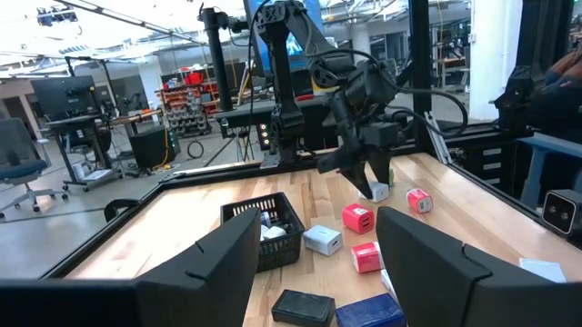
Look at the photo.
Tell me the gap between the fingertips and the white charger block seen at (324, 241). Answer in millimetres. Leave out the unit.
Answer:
319
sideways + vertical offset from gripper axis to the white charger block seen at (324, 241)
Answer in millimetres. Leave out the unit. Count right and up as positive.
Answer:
[32, -185]
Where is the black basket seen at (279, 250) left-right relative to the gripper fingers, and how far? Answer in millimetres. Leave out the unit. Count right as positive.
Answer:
-30
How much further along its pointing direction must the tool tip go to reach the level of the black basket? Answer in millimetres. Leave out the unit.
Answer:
234
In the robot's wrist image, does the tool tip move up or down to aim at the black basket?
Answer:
down
